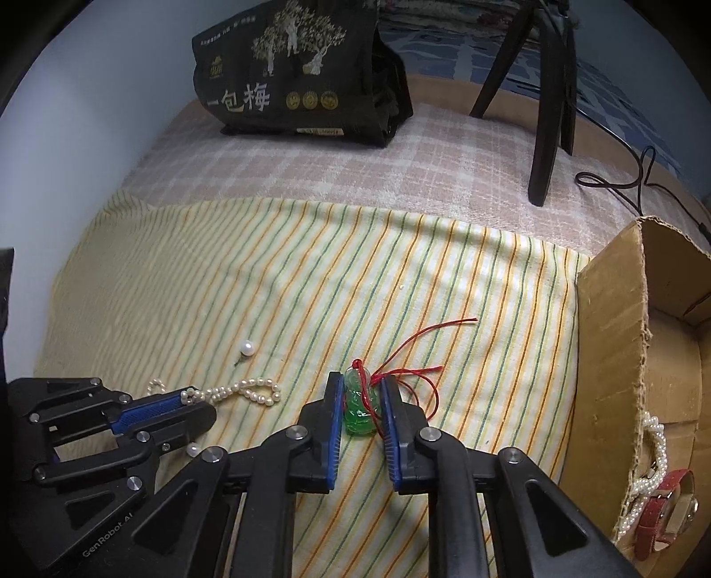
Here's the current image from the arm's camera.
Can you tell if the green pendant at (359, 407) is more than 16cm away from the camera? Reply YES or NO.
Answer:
NO
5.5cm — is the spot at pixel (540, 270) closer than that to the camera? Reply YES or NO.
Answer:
NO
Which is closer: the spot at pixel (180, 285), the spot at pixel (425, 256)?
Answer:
the spot at pixel (425, 256)
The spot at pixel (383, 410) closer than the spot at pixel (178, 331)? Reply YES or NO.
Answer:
YES
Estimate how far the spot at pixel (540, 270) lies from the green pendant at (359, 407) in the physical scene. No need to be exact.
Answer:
12cm
